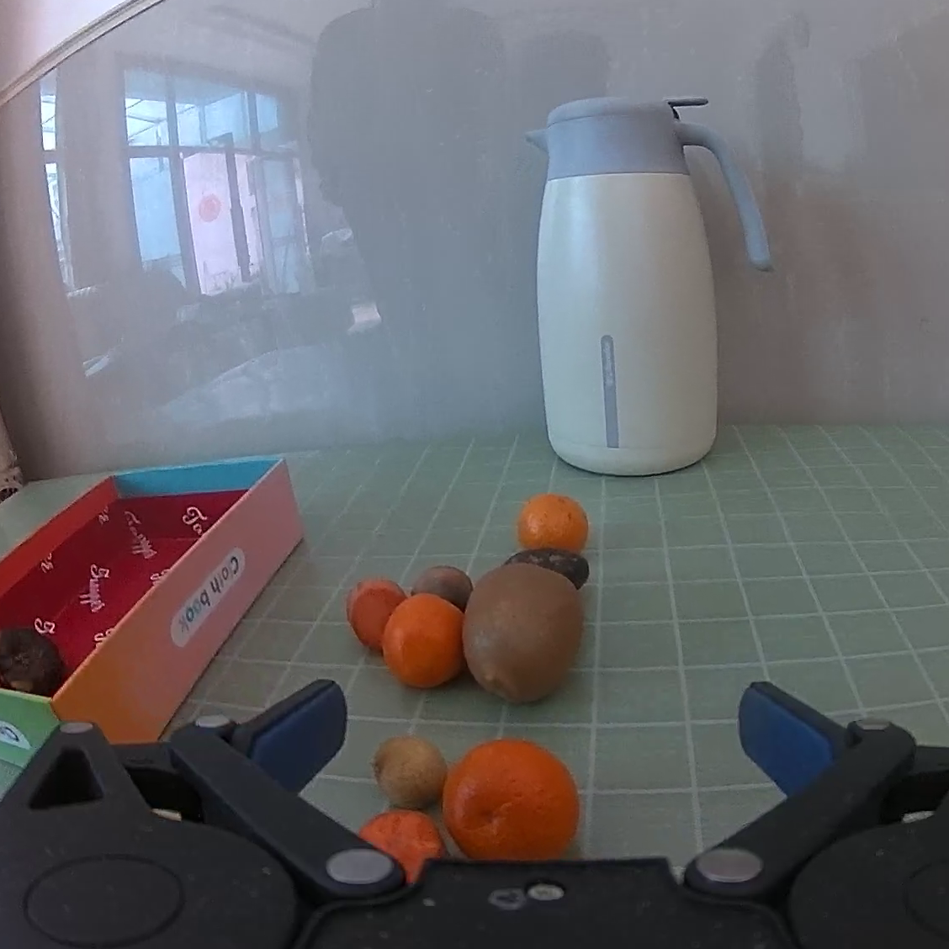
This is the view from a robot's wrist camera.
To get to the small tan fruit at 409,766, must the colourful cardboard box at 142,607 move right or left in the picture?
=> right
Assess: is the brown kiwi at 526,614 narrow enough for a finger spread of 0.019m?
=> no
When the small tan fruit at 409,766 is moved to the white oval label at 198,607, is the motion up or down in the image?
=> up
From the camera's view, to reach the white jug, which way must the colourful cardboard box at 142,607 travel horizontally?
=> right
